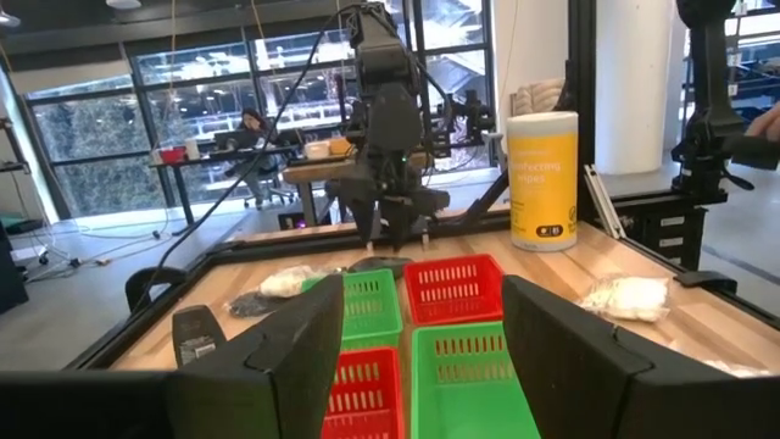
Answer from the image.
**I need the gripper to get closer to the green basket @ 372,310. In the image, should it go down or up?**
down

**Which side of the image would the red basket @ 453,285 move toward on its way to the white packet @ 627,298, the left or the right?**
right

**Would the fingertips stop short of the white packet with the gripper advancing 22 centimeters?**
yes

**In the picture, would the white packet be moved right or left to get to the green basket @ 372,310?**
left

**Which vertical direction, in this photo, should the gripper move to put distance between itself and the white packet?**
up

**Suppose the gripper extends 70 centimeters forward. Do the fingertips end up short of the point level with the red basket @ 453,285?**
no

